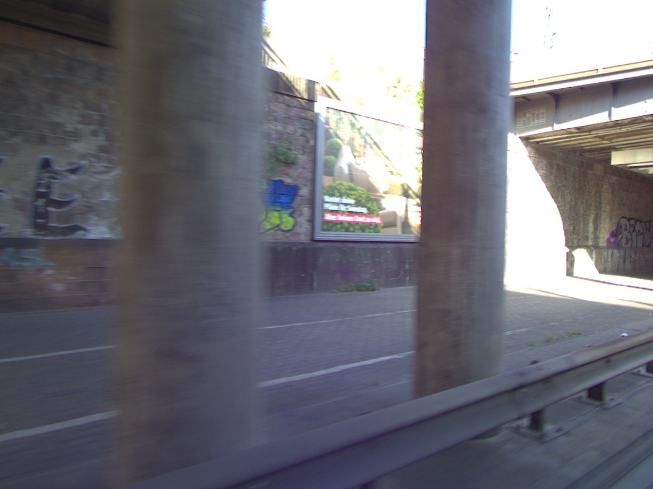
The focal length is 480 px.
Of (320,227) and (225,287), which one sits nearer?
(225,287)

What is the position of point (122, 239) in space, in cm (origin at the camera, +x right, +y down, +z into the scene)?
(-322, -8, 785)

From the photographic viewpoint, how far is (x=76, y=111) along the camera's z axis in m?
7.47

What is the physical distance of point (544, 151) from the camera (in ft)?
51.4

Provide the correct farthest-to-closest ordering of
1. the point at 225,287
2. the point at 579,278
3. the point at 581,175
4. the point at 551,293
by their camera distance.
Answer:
the point at 581,175
the point at 579,278
the point at 551,293
the point at 225,287

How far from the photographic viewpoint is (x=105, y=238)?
25.3ft

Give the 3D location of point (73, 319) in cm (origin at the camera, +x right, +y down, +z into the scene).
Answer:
(-339, 97, 669)

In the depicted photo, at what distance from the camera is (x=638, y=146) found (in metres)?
14.7

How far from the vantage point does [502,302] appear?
9.36 metres

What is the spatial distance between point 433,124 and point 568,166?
620 inches

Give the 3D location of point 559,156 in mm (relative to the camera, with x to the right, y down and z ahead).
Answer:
(8036, -2912, 16262)

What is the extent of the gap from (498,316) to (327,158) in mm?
4686

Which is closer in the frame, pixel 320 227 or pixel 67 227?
pixel 67 227

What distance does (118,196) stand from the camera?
7867mm

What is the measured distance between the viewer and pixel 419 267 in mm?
3417

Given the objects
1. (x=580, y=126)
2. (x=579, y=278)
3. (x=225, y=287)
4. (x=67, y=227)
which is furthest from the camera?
(x=579, y=278)

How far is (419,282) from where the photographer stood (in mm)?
3400

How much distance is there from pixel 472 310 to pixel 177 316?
486 cm

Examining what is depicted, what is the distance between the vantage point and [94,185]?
7628 millimetres

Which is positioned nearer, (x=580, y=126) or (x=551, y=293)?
(x=551, y=293)

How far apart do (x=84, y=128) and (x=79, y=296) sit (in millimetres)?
2449

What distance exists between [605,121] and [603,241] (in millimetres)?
7253

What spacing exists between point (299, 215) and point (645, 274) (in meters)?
14.7
